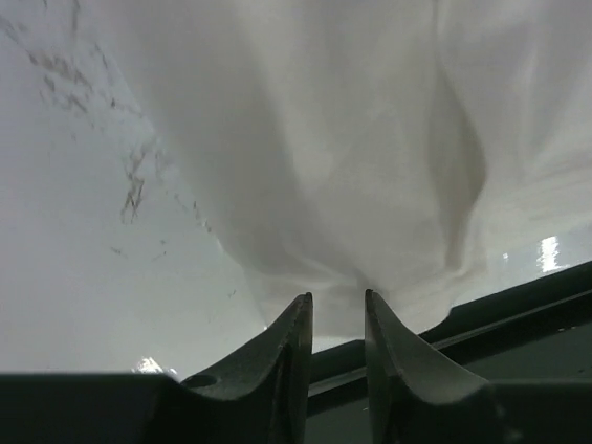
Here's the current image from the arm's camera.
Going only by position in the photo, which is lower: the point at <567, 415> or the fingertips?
In the photo, the point at <567, 415> appears lower than the fingertips.
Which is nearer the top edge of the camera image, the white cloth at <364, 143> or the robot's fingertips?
The white cloth at <364, 143> is closer to the top edge than the robot's fingertips.
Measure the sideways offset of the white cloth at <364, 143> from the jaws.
Should be 0.4 inches right.
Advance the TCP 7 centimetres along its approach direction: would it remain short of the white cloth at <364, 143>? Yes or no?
no
